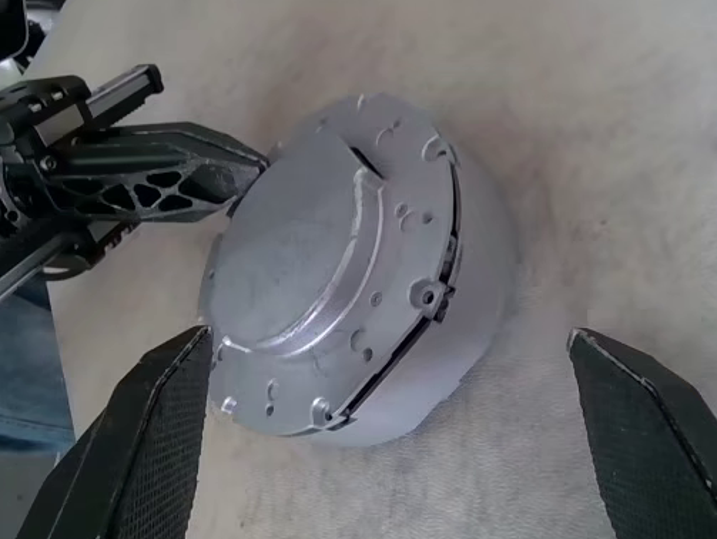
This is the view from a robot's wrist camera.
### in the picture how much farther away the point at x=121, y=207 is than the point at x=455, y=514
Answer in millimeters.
34

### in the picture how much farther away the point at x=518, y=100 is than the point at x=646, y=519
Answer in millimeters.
86

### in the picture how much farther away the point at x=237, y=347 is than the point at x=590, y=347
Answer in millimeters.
42

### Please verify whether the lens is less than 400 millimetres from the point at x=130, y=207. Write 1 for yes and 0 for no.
1

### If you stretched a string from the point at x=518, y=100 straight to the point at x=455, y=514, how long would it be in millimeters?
112

